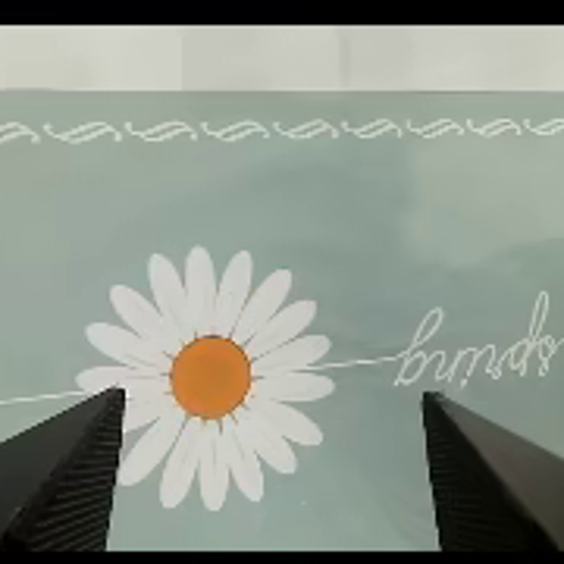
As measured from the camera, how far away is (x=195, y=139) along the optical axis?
0.347 m

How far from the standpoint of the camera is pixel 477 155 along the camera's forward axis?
1.286ft

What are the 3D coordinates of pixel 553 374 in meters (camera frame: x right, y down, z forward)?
(0.147, 0.050, 0.406)

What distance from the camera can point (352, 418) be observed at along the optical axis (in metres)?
0.370

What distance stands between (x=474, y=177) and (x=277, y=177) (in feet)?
0.352

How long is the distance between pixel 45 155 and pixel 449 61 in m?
0.205

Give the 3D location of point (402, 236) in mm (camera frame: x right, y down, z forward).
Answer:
(61, -23, 379)

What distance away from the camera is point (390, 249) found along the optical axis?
0.377 m

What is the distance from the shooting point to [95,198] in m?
0.333

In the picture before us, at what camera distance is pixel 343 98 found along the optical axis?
0.369 metres

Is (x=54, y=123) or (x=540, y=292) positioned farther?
(x=540, y=292)

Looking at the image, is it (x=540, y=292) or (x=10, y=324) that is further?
(x=540, y=292)

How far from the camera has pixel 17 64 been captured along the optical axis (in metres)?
0.323

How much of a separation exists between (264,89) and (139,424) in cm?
16.6

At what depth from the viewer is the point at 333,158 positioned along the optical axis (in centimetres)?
36.7

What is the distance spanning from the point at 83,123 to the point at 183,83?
0.161 feet

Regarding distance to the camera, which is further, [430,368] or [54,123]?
[430,368]

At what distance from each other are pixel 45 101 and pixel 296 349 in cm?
15.9

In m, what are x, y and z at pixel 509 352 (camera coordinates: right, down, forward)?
(0.120, 0.037, 0.398)

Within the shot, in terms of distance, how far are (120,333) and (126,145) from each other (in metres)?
0.084

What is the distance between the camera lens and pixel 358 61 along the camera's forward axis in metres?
0.371
